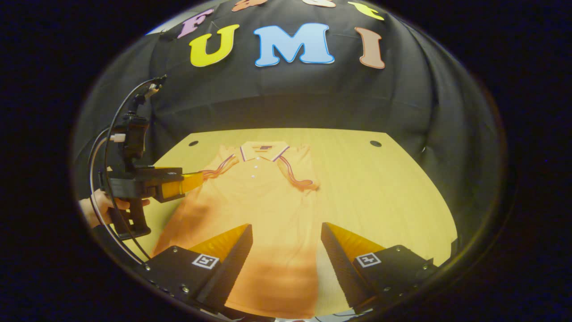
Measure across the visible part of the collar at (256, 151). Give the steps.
Real size ~ 15.9 cm
Edge pixels: (240, 151), (284, 151)
Apparent size = 284 - 240 = 44 px
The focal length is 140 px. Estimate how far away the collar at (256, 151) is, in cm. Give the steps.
Distance = focal length * real size / apparent size = 140 * 15.9 / 44 = 50.6 cm
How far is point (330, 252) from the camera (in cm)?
10.6
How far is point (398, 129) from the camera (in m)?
0.61
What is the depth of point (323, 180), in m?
0.38
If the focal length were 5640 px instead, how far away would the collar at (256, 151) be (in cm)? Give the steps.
Distance = focal length * real size / apparent size = 5640 * 15.9 / 44 = 2038.1 cm
